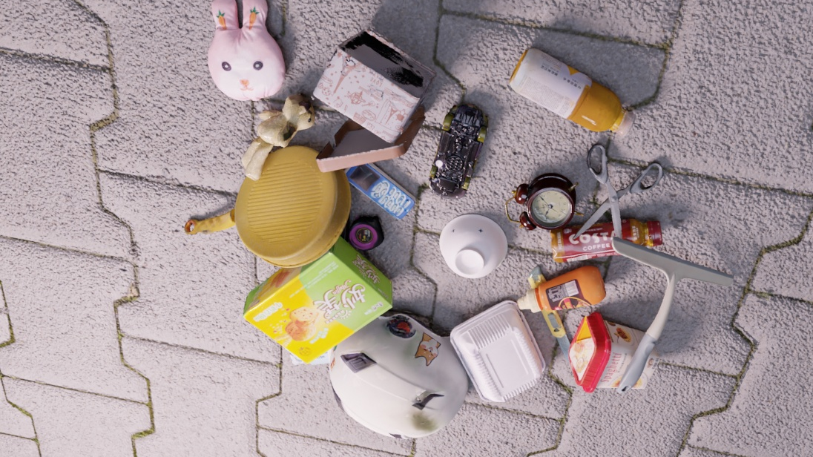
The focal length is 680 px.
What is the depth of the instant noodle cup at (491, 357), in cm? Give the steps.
Opposite edges: (480, 313), (522, 392)
Real size parallel to the image plane ≈ 16.1 cm
Size in the image = sqrt((522 - 480)^2 + (392 - 313)^2) = 89 px
Depth = focal length * real size / size in the image = 680 * 16.1 / 89 = 123.0 cm
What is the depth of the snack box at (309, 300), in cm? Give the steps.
Opposite edges: (265, 334), (371, 263)
Real size parallel to the image plane ≈ 22.1 cm
Size in the image = sqrt((371 - 265)^2 + (334 - 263)^2) = 128 px
Depth = focal length * real size / size in the image = 680 * 22.1 / 128 = 117.4 cm
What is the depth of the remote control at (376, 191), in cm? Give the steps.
Opposite edges: (351, 166), (409, 211)
Real size parallel to the image plane ≈ 12.0 cm
Size in the image = sqrt((409 - 351)^2 + (211 - 166)^2) = 73 px
Depth = focal length * real size / size in the image = 680 * 12.0 / 73 = 111.8 cm
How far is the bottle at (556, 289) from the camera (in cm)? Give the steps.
Opposite edges: (517, 300), (604, 283)
Real size parallel to the image plane ≈ 15.0 cm
Size in the image = sqrt((604 - 517)^2 + (300 - 283)^2) = 89 px
Depth = focal length * real size / size in the image = 680 * 15.0 / 89 = 114.6 cm
